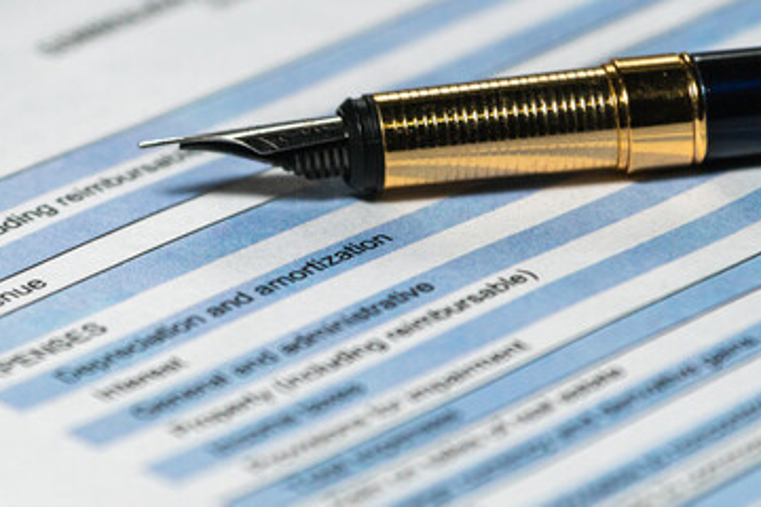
Do you know how wide the gold trim ring on pen seen at <546, 125> is, in mm? Answer in JSON.
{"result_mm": 9}

how long is the pen nib seen at <277, 144>
In mm, please. Answer in JSON.
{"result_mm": 19}

how long is the thing, the gold trim ring on pen seen at <546, 125>
In mm, please. Answer in JSON.
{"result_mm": 29}

